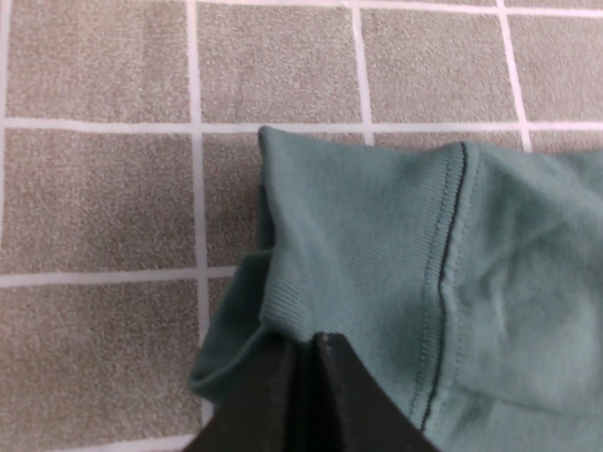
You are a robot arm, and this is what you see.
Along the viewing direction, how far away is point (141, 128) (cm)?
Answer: 14.1 cm
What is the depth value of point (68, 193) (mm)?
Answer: 134 mm
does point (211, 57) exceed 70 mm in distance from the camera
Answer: Yes
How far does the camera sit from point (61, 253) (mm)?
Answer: 131 mm
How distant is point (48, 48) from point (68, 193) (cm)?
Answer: 3.7 cm
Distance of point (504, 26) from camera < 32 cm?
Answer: Yes
